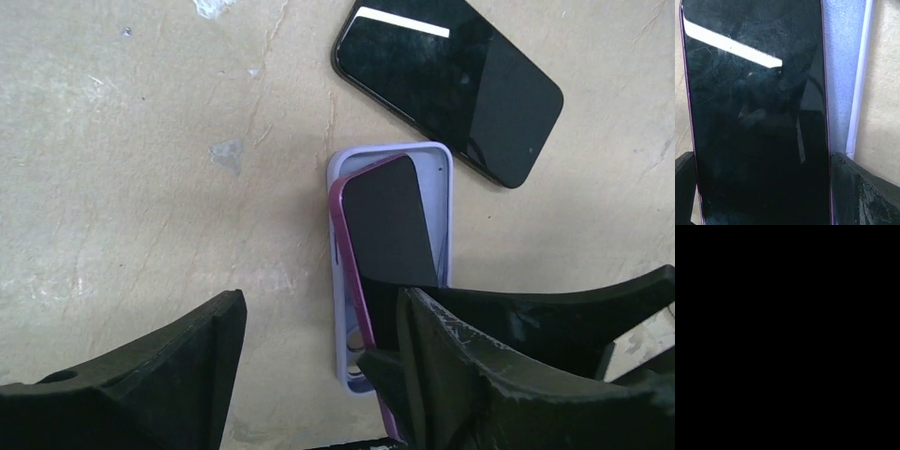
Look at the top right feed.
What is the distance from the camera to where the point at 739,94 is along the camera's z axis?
0.139 meters

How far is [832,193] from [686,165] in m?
0.077

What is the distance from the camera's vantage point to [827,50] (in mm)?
152

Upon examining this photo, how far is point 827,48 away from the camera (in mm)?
152

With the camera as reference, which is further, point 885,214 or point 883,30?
point 883,30

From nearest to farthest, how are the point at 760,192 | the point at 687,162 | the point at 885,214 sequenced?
the point at 885,214 → the point at 687,162 → the point at 760,192

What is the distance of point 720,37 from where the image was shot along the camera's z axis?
0.448 feet

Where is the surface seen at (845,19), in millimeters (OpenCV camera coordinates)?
(29, -47, 146)

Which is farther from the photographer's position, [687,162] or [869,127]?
[869,127]

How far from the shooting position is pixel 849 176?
116mm

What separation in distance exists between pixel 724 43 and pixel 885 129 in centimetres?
9.2

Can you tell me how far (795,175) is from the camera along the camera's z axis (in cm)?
14.4

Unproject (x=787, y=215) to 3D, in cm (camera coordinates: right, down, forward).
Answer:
(0.0, 5.5, 14.5)

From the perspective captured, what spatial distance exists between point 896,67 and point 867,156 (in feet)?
0.159

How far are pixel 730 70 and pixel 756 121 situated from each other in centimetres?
2.9

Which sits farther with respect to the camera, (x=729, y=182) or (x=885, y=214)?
(x=729, y=182)

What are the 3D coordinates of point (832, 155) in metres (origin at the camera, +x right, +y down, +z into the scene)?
(0.025, 0.025, 0.158)

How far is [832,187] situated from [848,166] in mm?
28

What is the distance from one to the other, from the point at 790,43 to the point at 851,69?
0.116 ft

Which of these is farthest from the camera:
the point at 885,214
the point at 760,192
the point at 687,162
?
the point at 760,192

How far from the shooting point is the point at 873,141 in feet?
0.492

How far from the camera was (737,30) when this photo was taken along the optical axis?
5.37 inches

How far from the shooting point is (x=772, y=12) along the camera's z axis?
13.7 centimetres
